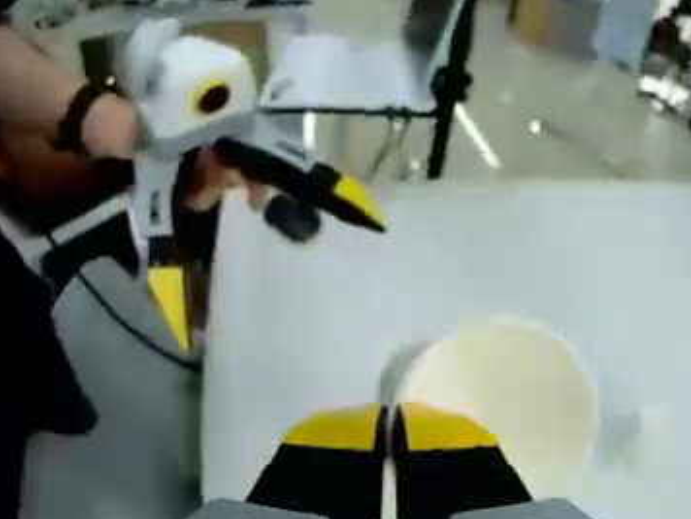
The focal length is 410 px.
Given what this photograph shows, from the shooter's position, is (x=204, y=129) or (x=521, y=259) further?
(x=521, y=259)

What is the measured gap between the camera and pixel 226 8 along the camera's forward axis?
5.337 ft

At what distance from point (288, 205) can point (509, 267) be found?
13.02 inches

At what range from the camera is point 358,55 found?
71.4cm

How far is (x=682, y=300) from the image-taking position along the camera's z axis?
1.696 ft

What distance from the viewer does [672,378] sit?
42.1 cm

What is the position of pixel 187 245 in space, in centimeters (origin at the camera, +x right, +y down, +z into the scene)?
(-9.6, -0.7, 23.8)

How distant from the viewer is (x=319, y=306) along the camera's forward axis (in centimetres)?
50.1

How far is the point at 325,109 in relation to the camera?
0.573 m

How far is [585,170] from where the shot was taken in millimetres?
2381

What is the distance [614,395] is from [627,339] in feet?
0.336

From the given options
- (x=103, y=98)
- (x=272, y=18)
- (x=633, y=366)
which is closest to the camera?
(x=103, y=98)

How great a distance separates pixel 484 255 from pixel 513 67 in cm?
388.5

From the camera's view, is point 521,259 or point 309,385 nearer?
point 309,385

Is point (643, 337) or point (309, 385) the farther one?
point (643, 337)

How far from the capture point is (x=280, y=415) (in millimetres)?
400

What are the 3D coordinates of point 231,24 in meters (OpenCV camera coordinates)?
(-0.544, -1.050, 1.610)

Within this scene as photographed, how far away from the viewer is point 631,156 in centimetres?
257.8

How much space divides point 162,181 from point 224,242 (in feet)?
1.089

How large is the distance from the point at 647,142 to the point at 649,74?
224.3 cm

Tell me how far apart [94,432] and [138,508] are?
83 mm

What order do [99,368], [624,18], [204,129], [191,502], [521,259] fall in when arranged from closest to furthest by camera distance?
[204,129], [99,368], [191,502], [521,259], [624,18]

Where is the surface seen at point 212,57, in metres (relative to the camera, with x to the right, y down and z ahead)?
(-0.081, -0.116, 0.213)
